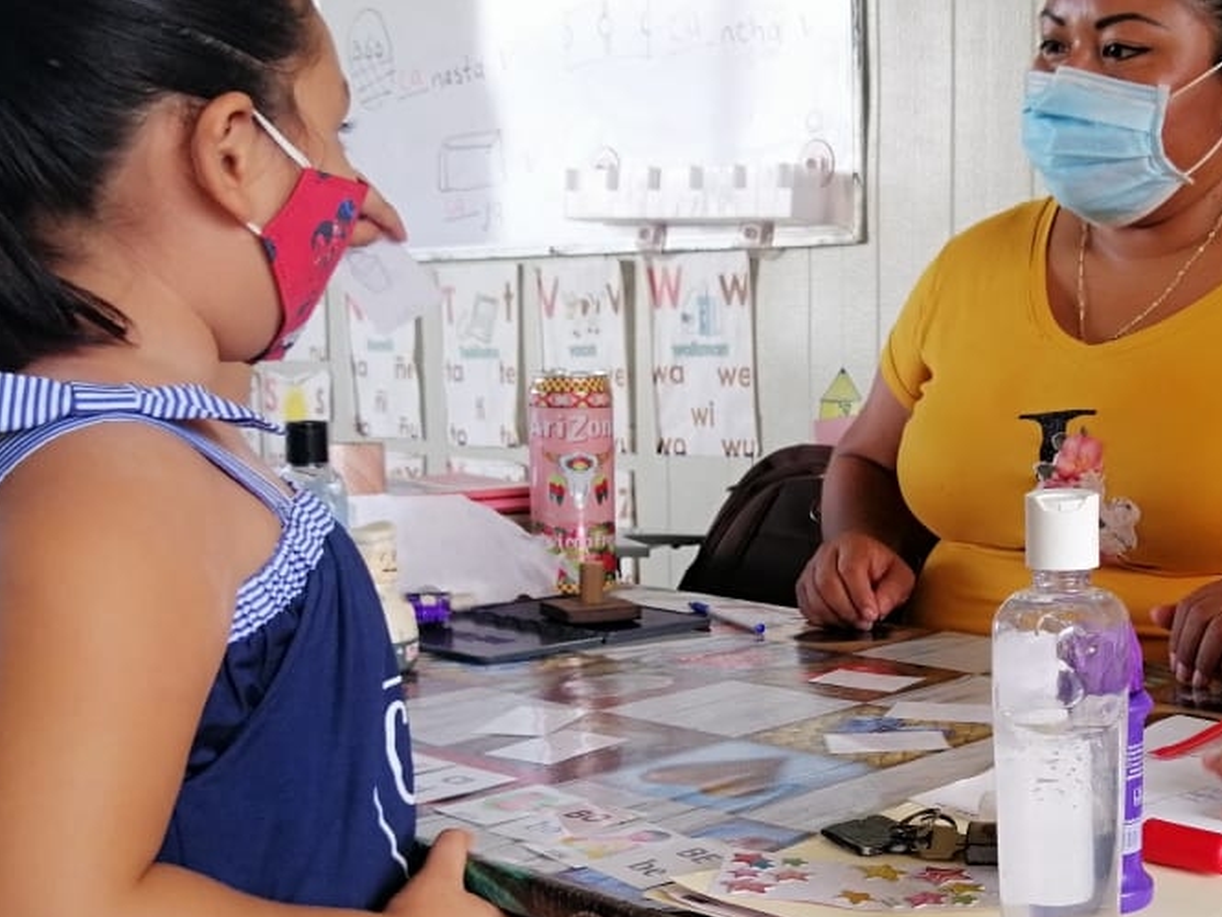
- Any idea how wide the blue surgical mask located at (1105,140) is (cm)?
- 14.4 cm.
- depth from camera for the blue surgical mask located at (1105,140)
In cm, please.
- 173.7 cm.
